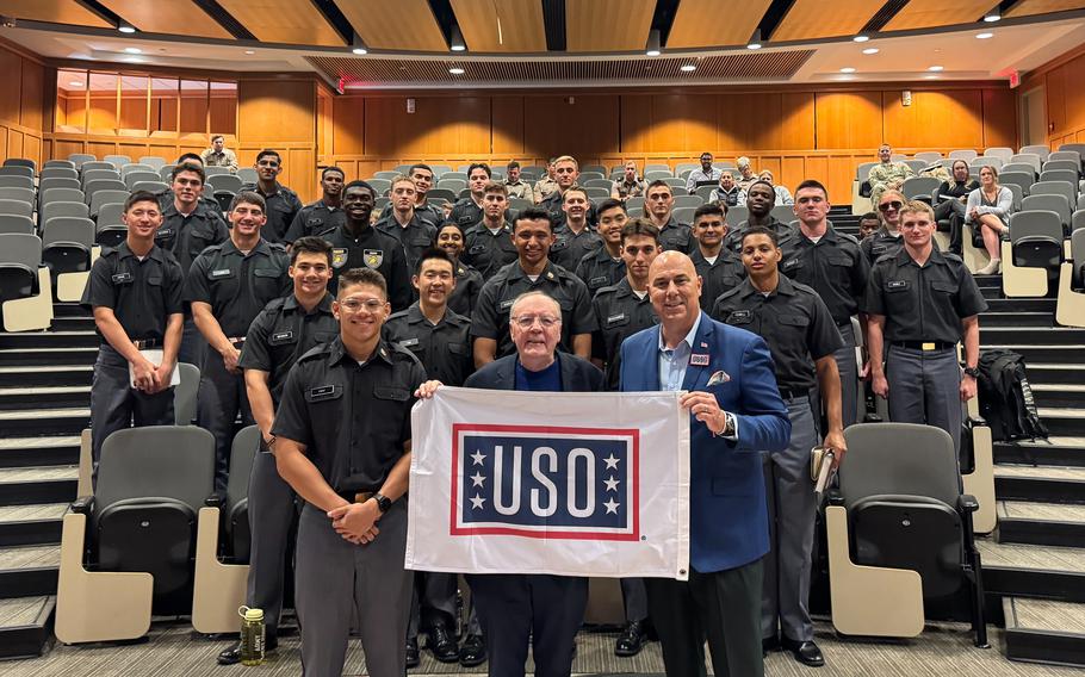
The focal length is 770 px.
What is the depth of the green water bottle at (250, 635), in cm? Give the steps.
Edges: (251, 608), (251, 665)
True span ≈ 23.9 cm
Span in the image = 665 − 608 = 57 px
Depth = focal length × true span / span in the image = 770 × 23.9 / 57 = 322.9 cm
